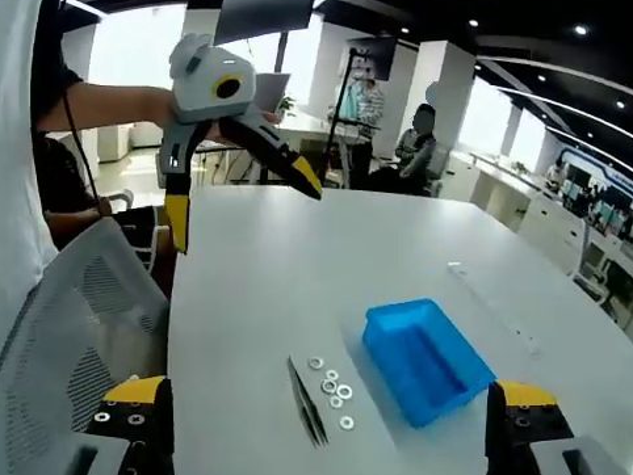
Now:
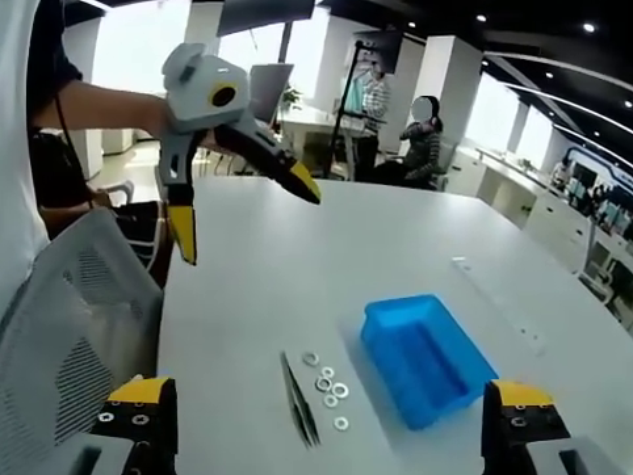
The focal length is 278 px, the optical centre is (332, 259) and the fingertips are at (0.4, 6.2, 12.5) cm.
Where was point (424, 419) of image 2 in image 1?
[426, 417]
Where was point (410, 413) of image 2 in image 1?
[412, 413]
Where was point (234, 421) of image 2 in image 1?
[243, 424]
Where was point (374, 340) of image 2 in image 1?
[376, 343]
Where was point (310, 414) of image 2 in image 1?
[317, 415]
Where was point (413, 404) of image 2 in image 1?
[414, 404]
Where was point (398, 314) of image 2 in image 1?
[398, 318]
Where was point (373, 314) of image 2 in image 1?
[374, 318]
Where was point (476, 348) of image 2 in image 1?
[473, 350]
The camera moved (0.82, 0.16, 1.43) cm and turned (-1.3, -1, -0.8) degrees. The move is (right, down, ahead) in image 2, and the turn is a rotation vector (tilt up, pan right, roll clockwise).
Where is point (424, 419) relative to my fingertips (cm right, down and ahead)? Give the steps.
Match in image 1: (426, 417)
Lens distortion: too large to triangulate
Estimated depth ≈ 23.8 cm
Right of the camera ≈ 9.4 cm
Down from the camera ≈ 16.3 cm
Offset = (right, down, depth) − fingertips = (9.4, 16.3, 23.8) − (0.4, 6.2, 12.5) = (9.0, 10.1, 11.3) cm
Is that point where the fingertips would close? no
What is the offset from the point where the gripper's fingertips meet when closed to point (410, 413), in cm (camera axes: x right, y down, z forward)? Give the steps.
Match in image 1: (412, 413)
Lens distortion: too large to triangulate
Estimated depth ≈ 26.0 cm
Right of the camera ≈ 8.5 cm
Down from the camera ≈ 16.8 cm
Offset = (right, down, depth) − fingertips = (8.5, 16.8, 26.0) − (0.4, 6.2, 12.5) = (8.1, 10.6, 13.5) cm
Is that point where the fingertips would close? no
